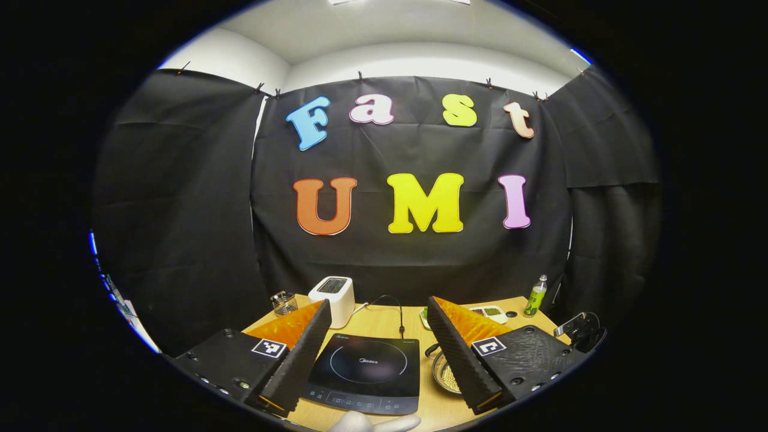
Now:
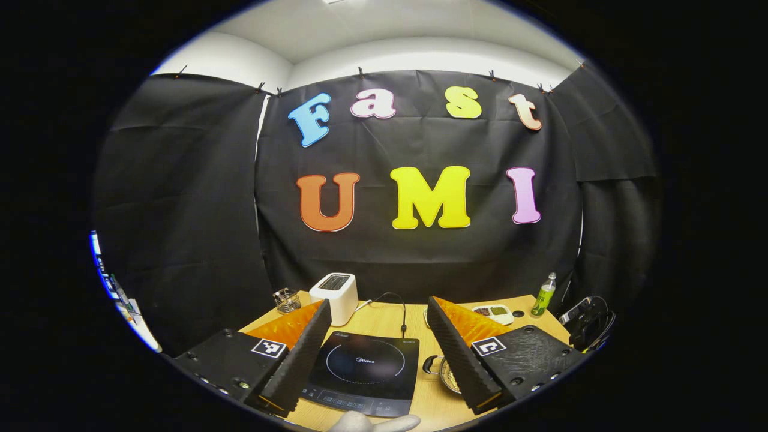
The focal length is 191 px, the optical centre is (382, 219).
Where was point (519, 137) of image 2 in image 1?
[512, 145]
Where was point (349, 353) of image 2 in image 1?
[350, 354]
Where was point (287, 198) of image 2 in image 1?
[283, 201]
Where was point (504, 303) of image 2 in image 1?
[497, 304]
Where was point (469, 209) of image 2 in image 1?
[462, 214]
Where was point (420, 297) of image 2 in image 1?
[416, 300]
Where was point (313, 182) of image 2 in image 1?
[310, 186]
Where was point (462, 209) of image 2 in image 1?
[455, 214]
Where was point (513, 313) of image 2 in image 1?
[507, 314]
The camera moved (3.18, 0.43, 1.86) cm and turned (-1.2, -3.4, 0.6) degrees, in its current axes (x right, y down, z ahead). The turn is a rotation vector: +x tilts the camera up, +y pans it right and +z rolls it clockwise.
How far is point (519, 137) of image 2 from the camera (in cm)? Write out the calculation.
Same point in image 1: (512, 145)
Lens distortion: too large to triangulate
Estimated depth ≈ 66.6 cm
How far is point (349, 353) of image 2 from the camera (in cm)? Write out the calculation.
Same point in image 1: (350, 354)
Lens distortion: too large to triangulate
Estimated depth ≈ 36.8 cm
